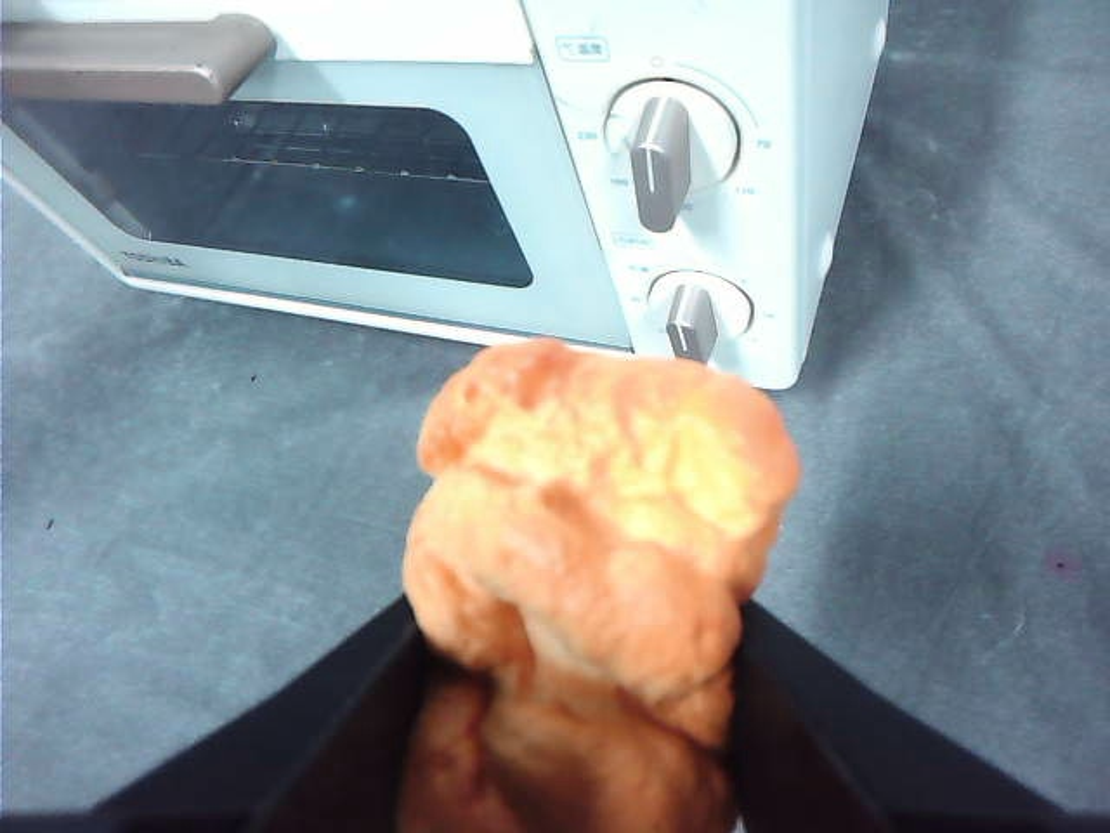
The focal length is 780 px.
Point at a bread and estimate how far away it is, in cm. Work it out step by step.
Pixel: (599, 504)
Endpoints: (404, 577), (741, 618)
Span in the image = √((741 − 404)² + (618 − 577)²) = 339 px
True span ≈ 4.1 cm
Distance from the camera = focal length × true span ÷ span in the image = 780 × 4.1 ÷ 339 = 9.4 cm
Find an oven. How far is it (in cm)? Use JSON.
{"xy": [694, 193], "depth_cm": 22.3}
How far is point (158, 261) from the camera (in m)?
0.403
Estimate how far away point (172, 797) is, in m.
0.068
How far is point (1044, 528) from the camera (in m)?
0.283
